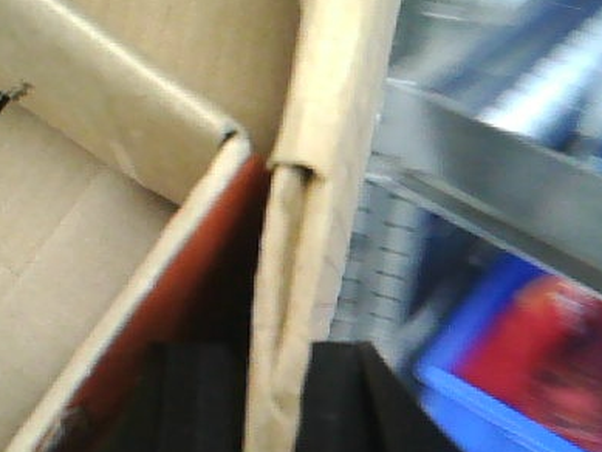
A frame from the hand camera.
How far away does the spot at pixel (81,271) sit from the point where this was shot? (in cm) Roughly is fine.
I'd estimate 29 centimeters.
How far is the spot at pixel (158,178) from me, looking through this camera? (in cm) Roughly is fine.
Around 24 centimeters.
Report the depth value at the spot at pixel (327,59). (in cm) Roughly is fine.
Close to 10 centimeters.
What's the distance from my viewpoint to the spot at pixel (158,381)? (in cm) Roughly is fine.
10 centimeters.
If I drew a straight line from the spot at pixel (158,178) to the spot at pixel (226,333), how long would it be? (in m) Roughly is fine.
About 0.12 meters.
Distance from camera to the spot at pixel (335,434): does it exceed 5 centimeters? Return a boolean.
true
